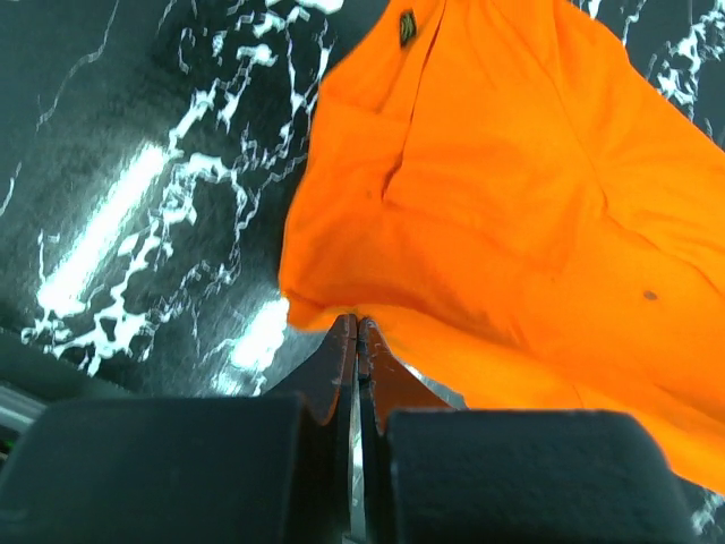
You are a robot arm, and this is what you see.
I want the one farther from the camera, the point at x=503, y=400 or the point at x=2, y=136.
The point at x=503, y=400
The point at x=479, y=176 vs the point at x=236, y=61: is the first one farther from the camera? Answer yes or no.
Yes
Distance of the point at x=320, y=76 relative to the point at x=409, y=139? No need to be exact.
~7 cm
Camera distance of the point at x=204, y=185? No need to be exact.
~28 cm
Depth of the point at x=320, y=76 from the viewer? No need to be exact.
~29 cm
